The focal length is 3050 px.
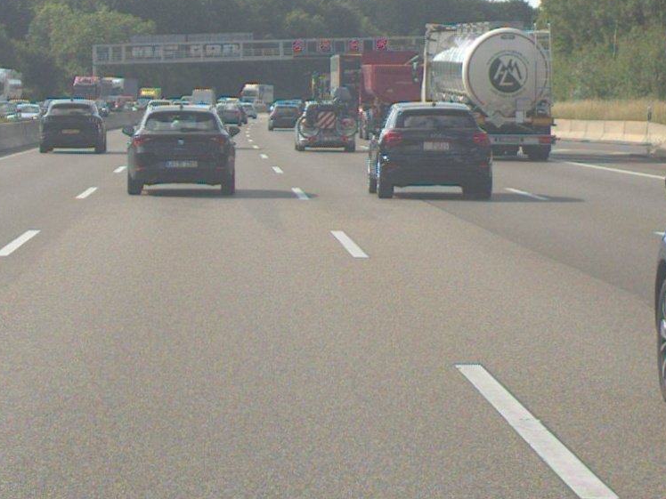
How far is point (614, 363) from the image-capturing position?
58.1ft

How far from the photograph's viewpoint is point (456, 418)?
14.7m

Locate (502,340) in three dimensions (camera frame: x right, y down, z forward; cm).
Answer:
(107, 57, 1929)

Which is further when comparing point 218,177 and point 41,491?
point 218,177

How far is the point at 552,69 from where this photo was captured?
257 ft

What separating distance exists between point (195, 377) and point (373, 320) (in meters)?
4.52

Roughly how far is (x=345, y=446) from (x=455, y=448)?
490 millimetres

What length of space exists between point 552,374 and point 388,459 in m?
4.14

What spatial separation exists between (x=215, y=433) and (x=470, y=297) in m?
9.67

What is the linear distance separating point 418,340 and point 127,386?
355cm

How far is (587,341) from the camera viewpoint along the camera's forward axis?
19287 mm

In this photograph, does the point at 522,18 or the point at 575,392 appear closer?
the point at 575,392

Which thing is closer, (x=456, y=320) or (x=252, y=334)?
(x=252, y=334)

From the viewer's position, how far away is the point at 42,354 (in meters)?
18.2

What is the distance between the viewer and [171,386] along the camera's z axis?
53.3 ft

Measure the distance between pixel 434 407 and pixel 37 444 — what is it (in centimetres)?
248

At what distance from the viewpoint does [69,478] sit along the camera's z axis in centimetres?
1232

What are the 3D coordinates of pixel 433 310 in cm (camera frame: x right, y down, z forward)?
(72, 44, 2202)

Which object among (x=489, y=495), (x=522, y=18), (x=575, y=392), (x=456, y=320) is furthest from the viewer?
(x=522, y=18)

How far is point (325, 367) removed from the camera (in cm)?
1731

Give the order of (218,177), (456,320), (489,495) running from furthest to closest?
(218,177) → (456,320) → (489,495)

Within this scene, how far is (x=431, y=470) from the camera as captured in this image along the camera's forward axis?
1253 centimetres

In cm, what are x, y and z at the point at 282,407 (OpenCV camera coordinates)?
(-25, 78, 1518)
